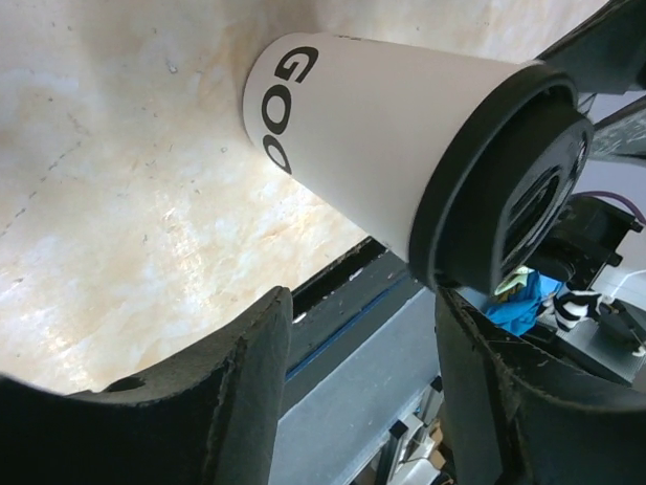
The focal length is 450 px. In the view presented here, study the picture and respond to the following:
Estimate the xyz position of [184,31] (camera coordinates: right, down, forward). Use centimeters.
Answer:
(-5.0, -7.7, 16.9)

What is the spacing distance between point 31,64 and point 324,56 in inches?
3.76

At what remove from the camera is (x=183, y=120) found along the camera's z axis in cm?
18.9

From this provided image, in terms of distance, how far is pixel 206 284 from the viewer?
0.835 ft

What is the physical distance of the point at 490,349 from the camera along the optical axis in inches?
3.53

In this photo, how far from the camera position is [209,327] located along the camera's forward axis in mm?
278

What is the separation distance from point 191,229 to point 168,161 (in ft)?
0.133

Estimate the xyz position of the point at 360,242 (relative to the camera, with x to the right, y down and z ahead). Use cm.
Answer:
(3.1, 0.0, 36.7)

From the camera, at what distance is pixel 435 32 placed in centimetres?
27.9

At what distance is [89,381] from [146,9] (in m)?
0.173

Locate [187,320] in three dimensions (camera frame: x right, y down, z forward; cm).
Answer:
(-7.5, 4.3, 25.9)

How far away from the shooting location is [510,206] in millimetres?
126

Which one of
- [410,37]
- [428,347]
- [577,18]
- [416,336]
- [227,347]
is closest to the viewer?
[227,347]

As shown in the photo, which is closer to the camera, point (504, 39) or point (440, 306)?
point (440, 306)

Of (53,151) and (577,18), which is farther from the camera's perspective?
(577,18)

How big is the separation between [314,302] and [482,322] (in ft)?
0.848

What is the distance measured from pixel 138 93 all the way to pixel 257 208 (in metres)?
0.094

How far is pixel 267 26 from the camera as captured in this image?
19.2 cm

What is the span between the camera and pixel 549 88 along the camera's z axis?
0.131 metres

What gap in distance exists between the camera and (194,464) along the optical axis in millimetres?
68

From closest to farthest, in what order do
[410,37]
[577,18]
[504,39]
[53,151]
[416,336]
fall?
[53,151], [410,37], [504,39], [577,18], [416,336]

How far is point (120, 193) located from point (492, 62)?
0.484 feet
